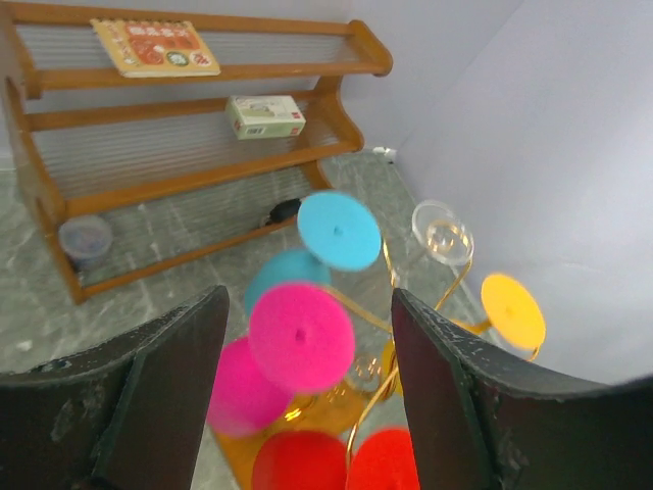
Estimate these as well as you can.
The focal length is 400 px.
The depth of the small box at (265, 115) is five hundred ninety-seven millimetres.
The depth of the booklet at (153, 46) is three hundred ninety-eight millimetres.
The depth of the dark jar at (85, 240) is five hundred twenty millimetres.
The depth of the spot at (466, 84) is eight hundred sixty-five millimetres.
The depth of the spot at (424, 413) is one hundred eleven millimetres.
